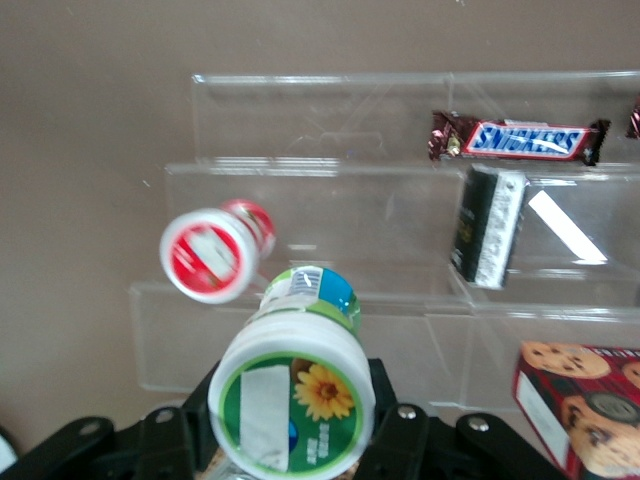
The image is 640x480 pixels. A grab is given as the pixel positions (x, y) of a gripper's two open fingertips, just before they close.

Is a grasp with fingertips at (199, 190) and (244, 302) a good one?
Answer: Yes

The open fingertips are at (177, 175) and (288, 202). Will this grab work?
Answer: No

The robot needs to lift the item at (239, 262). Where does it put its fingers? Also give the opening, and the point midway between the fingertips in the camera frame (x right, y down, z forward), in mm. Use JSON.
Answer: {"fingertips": [[187, 198], [257, 296]], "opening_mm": 81, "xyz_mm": [-68, 5, 260]}

